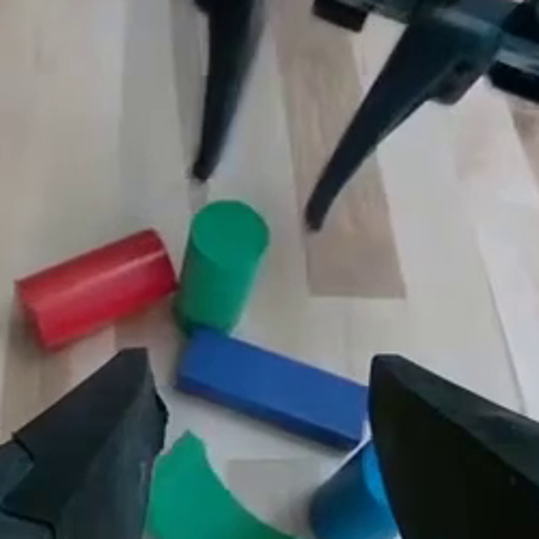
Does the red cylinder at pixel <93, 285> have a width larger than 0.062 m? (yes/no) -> No
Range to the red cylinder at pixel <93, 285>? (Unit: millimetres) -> 274 mm
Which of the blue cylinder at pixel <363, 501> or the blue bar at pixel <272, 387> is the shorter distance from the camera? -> The blue cylinder
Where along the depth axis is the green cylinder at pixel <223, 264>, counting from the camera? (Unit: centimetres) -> 25.0 cm
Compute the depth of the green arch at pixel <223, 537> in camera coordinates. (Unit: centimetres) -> 24.8 cm
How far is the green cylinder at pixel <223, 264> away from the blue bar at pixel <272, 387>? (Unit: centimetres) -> 5.7 cm
